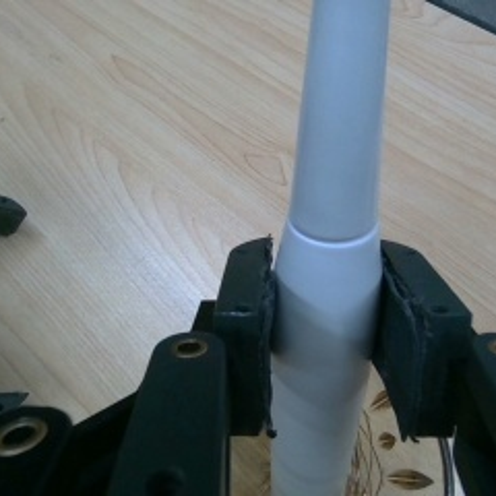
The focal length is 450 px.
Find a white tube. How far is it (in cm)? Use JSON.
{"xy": [327, 267], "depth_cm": 8.4}
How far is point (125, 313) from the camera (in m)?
0.220
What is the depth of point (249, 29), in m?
0.309
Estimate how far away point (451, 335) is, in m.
0.073
